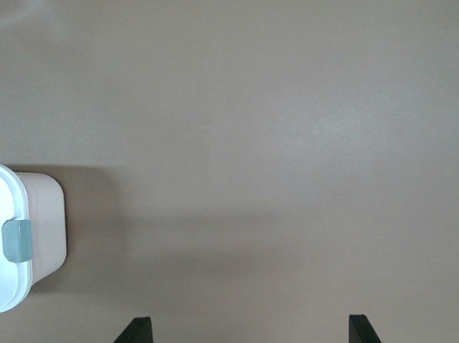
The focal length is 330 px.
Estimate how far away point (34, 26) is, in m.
0.61
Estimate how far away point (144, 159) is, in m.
0.64
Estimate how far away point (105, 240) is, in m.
0.66
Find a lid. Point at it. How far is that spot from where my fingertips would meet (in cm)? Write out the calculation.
Where the fingertips would meet: at (251, 322), depth ≈ 16.4 cm
Lid: at (14, 231), depth ≈ 49.7 cm
Ahead = object depth − fingertip depth = 49.7 − 16.4 = 33.3 cm
Right of the fingertips ≈ -38.0 cm
Down from the fingertips ≈ -1.3 cm
Distance = √(ahead² + right² + down²) = √(33.3² + (-38.0)² + (-1.3)²) = 50.5 cm
